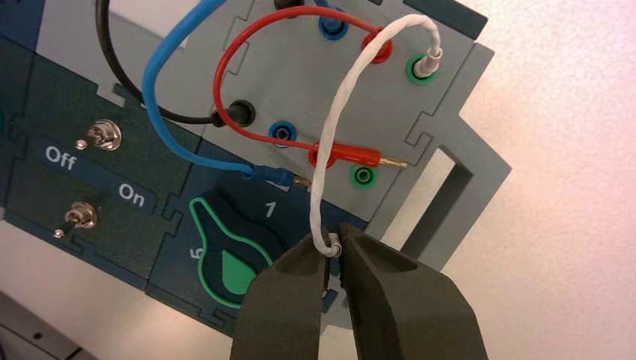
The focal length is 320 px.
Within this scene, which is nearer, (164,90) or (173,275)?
(164,90)

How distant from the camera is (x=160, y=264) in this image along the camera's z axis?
192 millimetres

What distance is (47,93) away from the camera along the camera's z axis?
0.173m

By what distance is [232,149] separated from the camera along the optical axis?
0.169 meters

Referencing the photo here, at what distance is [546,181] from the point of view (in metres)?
0.237

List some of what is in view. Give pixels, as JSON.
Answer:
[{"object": "white wire", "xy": [336, 112]}]

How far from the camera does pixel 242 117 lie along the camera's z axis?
6.29 inches

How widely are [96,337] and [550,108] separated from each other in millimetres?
465

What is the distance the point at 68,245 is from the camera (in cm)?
19.8

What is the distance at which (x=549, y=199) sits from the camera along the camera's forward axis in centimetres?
24.0

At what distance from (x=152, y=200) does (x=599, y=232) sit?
12.49 inches

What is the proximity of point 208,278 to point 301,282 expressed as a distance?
10.3 cm

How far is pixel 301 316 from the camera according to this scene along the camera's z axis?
7.0cm

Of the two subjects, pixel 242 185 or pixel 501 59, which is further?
pixel 501 59

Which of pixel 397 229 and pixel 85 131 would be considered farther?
pixel 397 229

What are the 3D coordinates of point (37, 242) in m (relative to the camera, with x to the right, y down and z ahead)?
(-0.273, 0.063, 0.309)

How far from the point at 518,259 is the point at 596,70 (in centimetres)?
14.7

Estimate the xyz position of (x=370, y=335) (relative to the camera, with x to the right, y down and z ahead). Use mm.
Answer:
(17, 49, 100)
